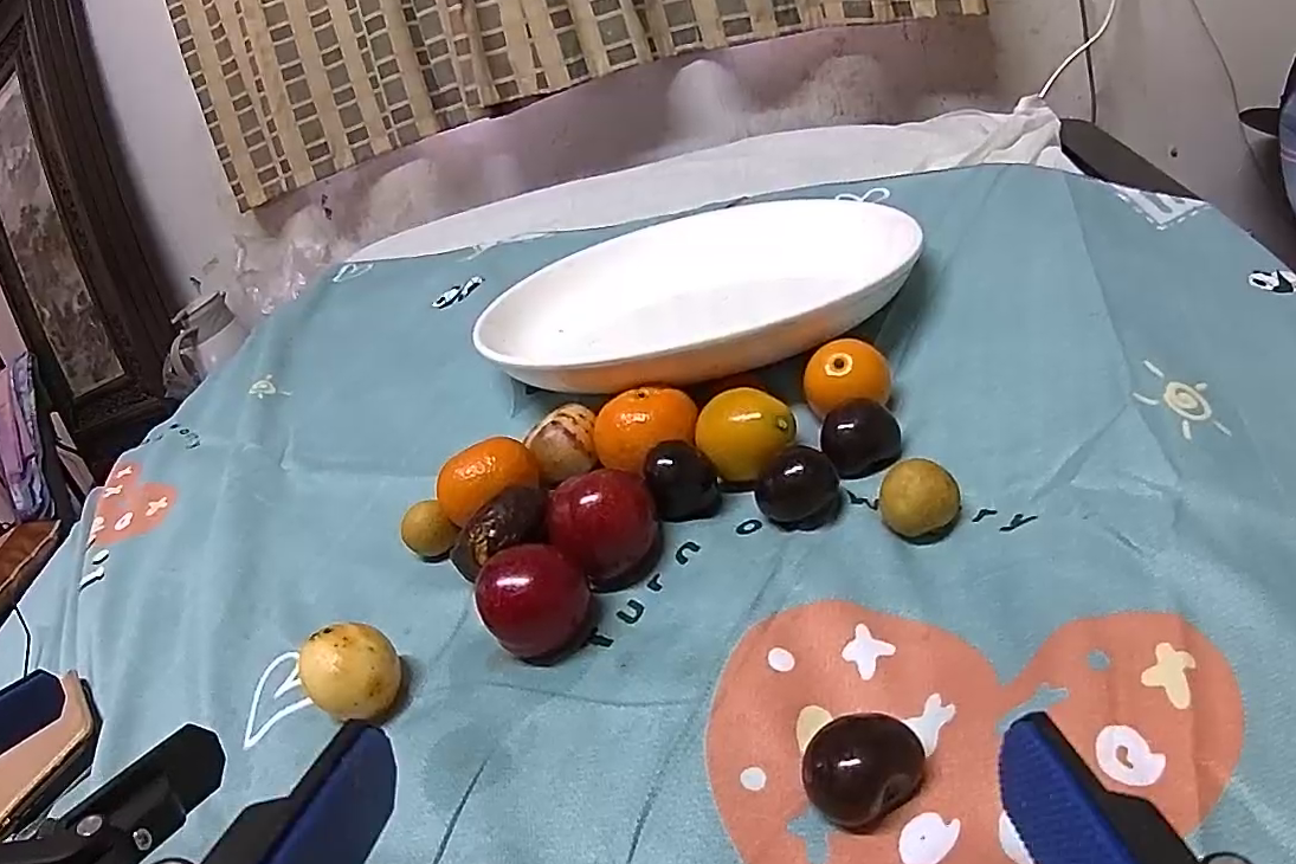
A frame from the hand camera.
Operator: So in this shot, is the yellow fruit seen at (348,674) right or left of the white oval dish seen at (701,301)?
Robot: left
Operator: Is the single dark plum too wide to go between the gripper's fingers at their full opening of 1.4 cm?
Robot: Yes.
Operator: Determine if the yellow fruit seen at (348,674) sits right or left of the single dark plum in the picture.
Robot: left
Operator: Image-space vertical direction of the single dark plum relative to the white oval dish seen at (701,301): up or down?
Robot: down
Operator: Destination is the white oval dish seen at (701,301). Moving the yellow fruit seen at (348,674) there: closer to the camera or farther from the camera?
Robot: farther
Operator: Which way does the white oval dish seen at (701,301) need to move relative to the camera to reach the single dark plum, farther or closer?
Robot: closer
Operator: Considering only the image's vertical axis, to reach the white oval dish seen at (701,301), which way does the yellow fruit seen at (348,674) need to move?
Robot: up
